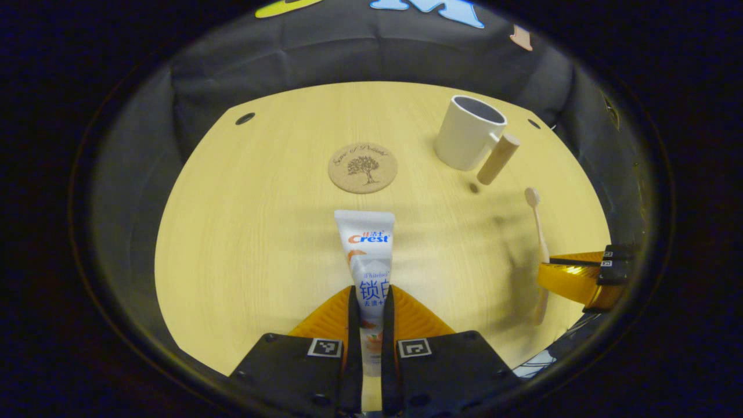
Judging by the image, how wide do you think the round cork coaster at (362, 164) is? Tell me briefly.
Answer: The round cork coaster at (362, 164) measures 9.3 centimetres across.
Please compare the round cork coaster at (362, 164) and the white toothpaste tube at (362, 230) and say which is nearer to the camera. Use a full sentence.
Answer: Measured from the camera, the closer of the round cork coaster at (362, 164) and the white toothpaste tube at (362, 230) is the white toothpaste tube.
Where along the depth axis is the white cup at (473, 125), counting from the camera? Use a full sentence.
Answer: The camera sees the white cup at (473, 125) at a depth of 17.9 centimetres.
